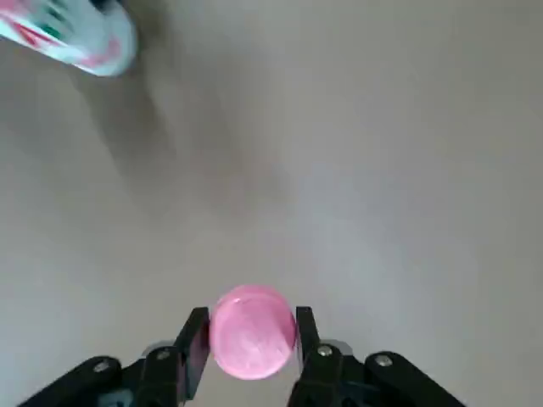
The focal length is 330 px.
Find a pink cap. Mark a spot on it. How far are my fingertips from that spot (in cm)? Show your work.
Where the fingertips would meet: at (254, 320), depth ≈ 15.6 cm
Pink cap: at (253, 326), depth ≈ 14.2 cm
Forward = object depth − fingertip depth = 14.2 − 15.6 = -1.4 cm
Right of the fingertips ≈ 0.0 cm
Down from the fingertips ≈ -0.2 cm
Straight-line distance = √(forward² + right² + down²) = √((-1.4)² + 0.0² + (-0.2)²) = 1.4 cm
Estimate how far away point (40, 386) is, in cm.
35.0
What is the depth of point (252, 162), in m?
0.309
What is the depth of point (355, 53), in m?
0.293
